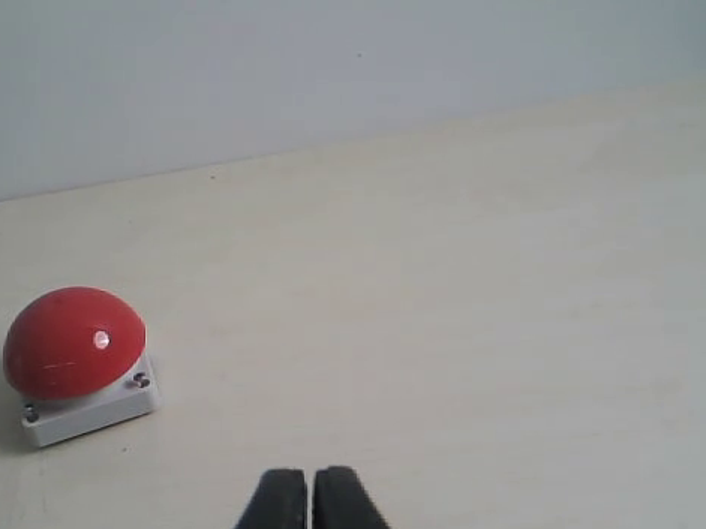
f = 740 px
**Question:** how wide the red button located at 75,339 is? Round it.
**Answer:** 8 centimetres.

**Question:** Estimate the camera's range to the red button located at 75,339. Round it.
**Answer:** 44 centimetres.

